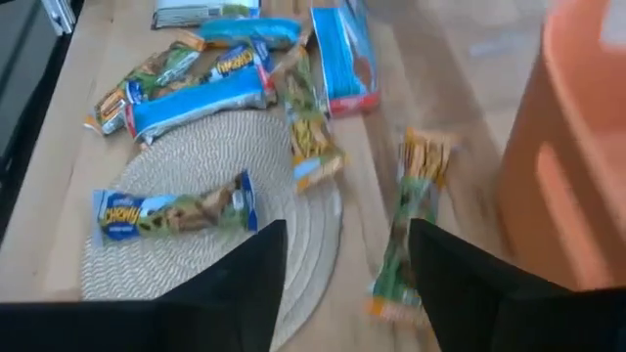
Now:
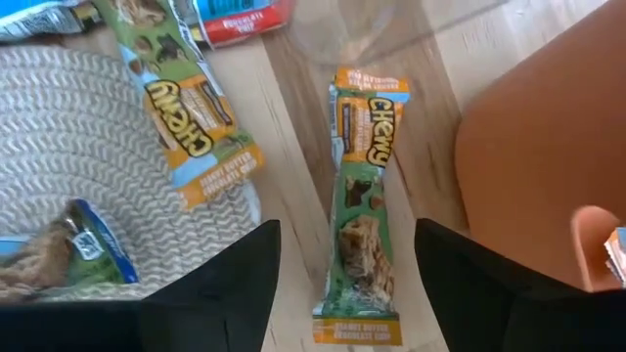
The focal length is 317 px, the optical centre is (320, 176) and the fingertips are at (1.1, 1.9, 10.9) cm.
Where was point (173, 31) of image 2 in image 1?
[312, 100]
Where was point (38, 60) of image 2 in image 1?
[243, 116]
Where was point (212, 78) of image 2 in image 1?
[328, 124]
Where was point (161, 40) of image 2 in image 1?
[305, 101]
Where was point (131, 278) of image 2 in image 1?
[253, 227]
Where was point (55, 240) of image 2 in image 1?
[224, 189]
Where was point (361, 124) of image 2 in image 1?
[417, 154]
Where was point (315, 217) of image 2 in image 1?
[379, 221]
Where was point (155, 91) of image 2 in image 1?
[296, 121]
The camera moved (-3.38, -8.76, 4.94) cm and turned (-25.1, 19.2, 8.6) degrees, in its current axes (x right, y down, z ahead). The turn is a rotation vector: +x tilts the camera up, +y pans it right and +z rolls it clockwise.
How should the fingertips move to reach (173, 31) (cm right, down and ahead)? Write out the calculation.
In image 1: (312, 100)
Lens distortion: small
With the camera's turn undone = (312, 100) rotated by (25.1, -19.2, -8.6) degrees = (153, -81)
Parallax in y = -81 − 31 = -112 px
Pixels from centre = -81 − 176 = -257 px
Depth = (focal length × move down − pixels from centre × move ahead) ÷ parallax = (317 × (-8.76) − (-257) × 4.94) ÷ (-112) = (-2776.92 − (-1269.58)) ÷ (-112) = -1507.34 ÷ (-112) = 13.5 cm
Right of the camera = (x − centre x) × depth ÷ focal length = (173 − 320) × 13.5 ÷ 317 = -6.3 cm
Down from the camera = (y − centre y) × depth ÷ focal length = (31 − 176) × 13.5 ÷ 317 = -6.2 cm
Offset = (right, down, depth) − fingertips = (-6.3, -6.2, 13.5) − (1.1, 1.9, 10.9) = (-7.4, -8.1, 2.6) cm
Would closing now pinch that exact spot? no
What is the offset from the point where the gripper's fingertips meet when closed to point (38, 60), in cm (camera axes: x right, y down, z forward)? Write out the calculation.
In image 1: (243, 116)
Lens distortion: small
With the camera's turn undone = (243, 116) rotated by (25.1, -19.2, -8.6) degrees = (53, -54)
Parallax in y = -54 − 60 = -114 px
Pixels from centre = -54 − 176 = -230 px
Depth = (focal length × move down − pixels from centre × move ahead) ÷ parallax = (317 × (-8.76) − (-230) × 4.94) ÷ (-114) = (-2776.92 − (-1136.2)) ÷ (-114) = -1640.72 ÷ (-114) = 14.4 cm
Right of the camera ≈ -13.0 cm
Down from the camera ≈ -5.4 cm
Offset = (right, down, depth) − fingertips = (-13.0, -5.4, 14.4) − (1.1, 1.9, 10.9) = (-14.1, -7.3, 3.5) cm
Would closing now pinch that exact spot? no
